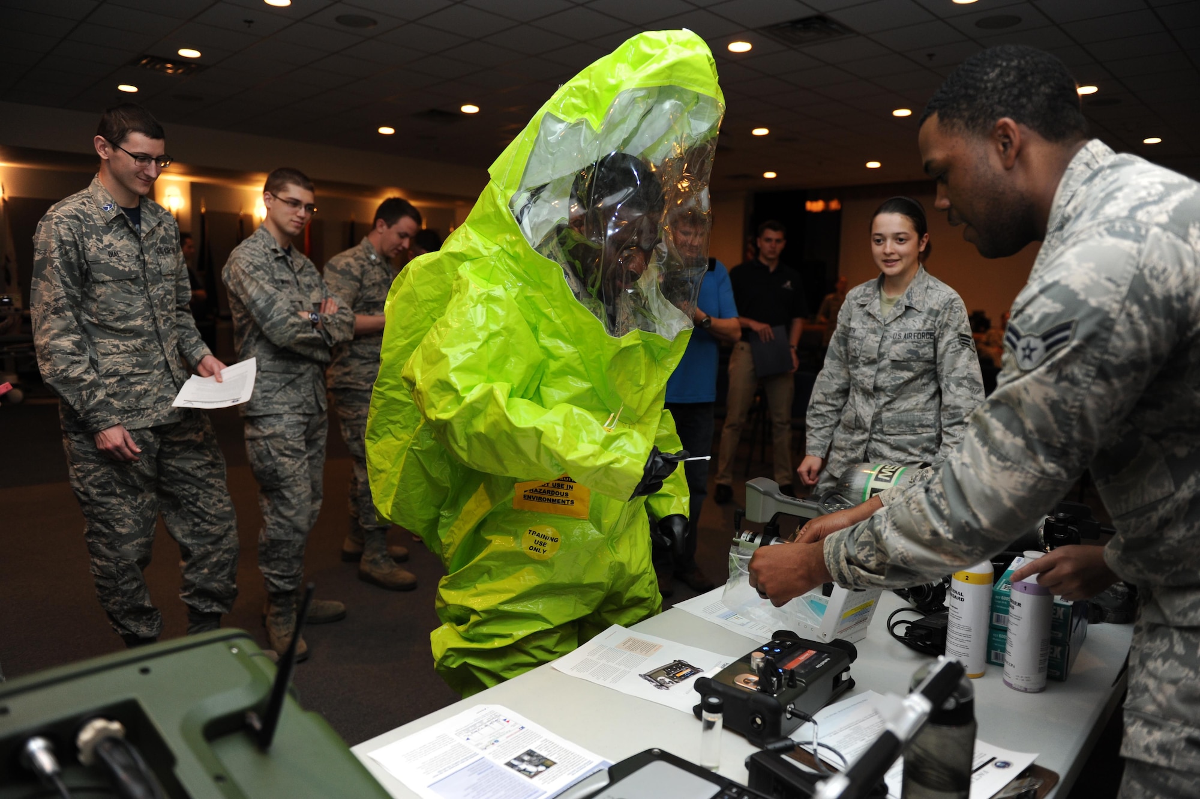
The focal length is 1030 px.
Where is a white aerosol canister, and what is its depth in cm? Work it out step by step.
Pixel: (1028, 636)
Opposite edges: (1025, 691), (1032, 575)
Span in pixels = √((1032 − 1025)² + (691 − 575)²) = 116 px
Real span ≈ 19.1 cm
Depth = focal length × real span / span in pixels = 1030 × 19.1 / 116 = 169.6 cm
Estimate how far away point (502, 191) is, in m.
1.770
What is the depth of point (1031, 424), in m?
1.232
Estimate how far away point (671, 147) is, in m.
1.948
